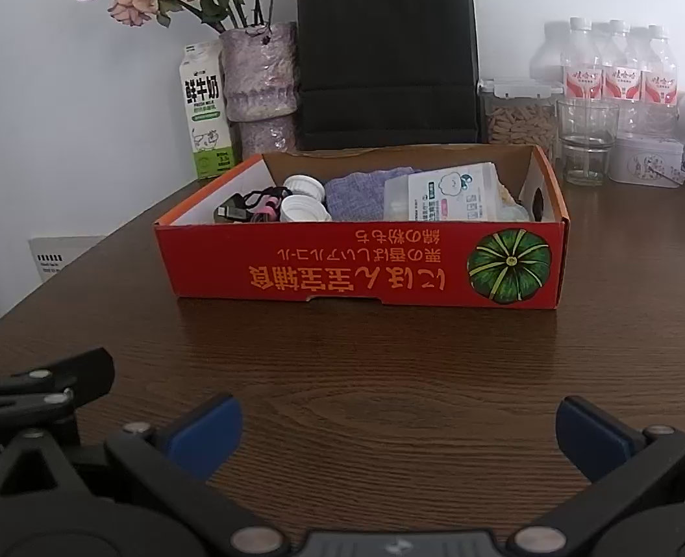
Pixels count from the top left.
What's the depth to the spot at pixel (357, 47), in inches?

about 24.9 inches

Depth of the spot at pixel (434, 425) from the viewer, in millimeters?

about 252 millimeters

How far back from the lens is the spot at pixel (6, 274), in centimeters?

about 135.1 centimeters

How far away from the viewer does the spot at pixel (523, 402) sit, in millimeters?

about 256 millimeters

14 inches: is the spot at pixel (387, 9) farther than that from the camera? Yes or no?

yes

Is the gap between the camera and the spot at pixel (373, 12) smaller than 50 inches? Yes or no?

yes

